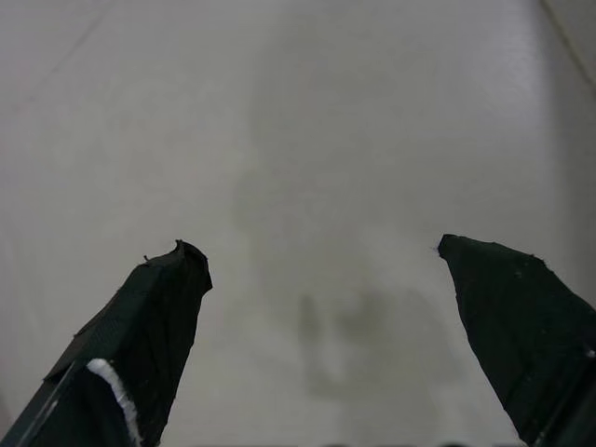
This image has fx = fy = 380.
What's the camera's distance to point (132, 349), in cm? The estimated depth of point (132, 349) from the camera is 6 centimeters.
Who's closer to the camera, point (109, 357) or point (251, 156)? Checking point (109, 357) against point (251, 156), the one with less depth is point (109, 357).
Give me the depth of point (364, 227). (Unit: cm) From where the picture was taken, point (364, 227) is about 23 centimeters away.
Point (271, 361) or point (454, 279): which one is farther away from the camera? From the camera's viewpoint, the farther of point (271, 361) and point (454, 279) is point (271, 361).
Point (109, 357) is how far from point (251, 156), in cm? A straight line from point (251, 156) to point (109, 357) would be 22 centimeters long.
